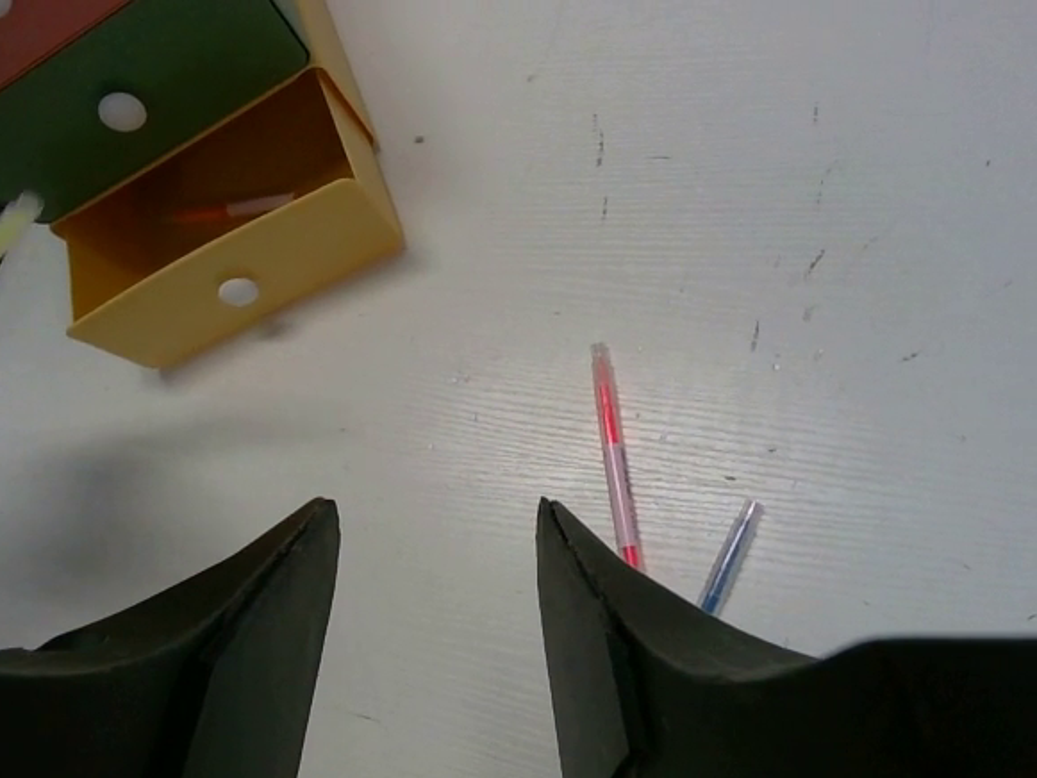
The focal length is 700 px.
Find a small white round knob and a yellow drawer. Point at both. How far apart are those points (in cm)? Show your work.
Small white round knob: pixel (122, 111), depth ≈ 34.2 cm
Yellow drawer: pixel (163, 286), depth ≈ 36.9 cm
Offset across the image ≈ 8.1 cm
Depth offset = 36.9 - 34.2 = 2.7 cm
Total distance = √(offset across the image² + depth offset²) = √(8.1² + 2.7²) = 8.5 cm
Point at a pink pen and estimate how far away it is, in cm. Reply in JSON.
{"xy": [622, 504], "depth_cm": 32.1}
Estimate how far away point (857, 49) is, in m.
0.341
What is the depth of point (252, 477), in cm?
40.0
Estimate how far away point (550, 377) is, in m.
0.354
